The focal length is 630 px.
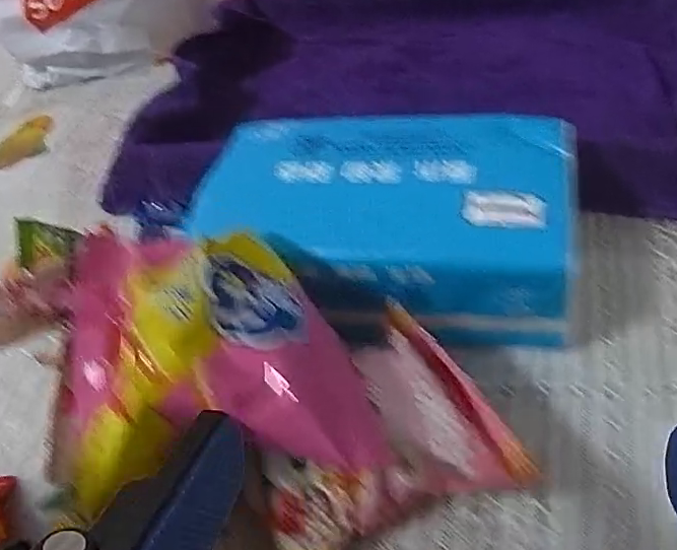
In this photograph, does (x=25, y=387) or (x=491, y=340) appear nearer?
(x=491, y=340)

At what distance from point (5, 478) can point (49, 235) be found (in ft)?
0.37

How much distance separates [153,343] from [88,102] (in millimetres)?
397

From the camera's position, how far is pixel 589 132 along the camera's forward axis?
1.024ft

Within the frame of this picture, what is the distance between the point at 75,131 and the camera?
457 millimetres

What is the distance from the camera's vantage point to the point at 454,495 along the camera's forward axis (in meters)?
0.21

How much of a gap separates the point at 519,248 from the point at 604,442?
0.258 feet

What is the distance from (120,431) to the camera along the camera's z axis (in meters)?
0.16

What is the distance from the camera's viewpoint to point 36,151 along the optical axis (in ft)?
1.49

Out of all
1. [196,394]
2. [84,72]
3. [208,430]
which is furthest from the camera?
[84,72]

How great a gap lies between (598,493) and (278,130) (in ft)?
0.66

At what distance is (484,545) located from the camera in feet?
0.63

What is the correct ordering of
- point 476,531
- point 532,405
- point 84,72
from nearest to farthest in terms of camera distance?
point 476,531 → point 532,405 → point 84,72

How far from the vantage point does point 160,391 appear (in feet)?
0.52

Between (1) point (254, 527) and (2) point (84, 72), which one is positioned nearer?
(1) point (254, 527)

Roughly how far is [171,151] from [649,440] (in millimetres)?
275

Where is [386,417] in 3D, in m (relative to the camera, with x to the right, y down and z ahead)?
(0.014, 0.043, 0.185)

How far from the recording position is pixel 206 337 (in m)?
0.16

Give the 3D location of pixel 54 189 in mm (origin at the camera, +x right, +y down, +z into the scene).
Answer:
(-204, -58, 409)

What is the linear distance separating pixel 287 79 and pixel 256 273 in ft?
0.89

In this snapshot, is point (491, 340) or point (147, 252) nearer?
point (147, 252)

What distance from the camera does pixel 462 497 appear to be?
0.680 ft

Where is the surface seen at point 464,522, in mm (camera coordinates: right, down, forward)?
(41, 86, 201)
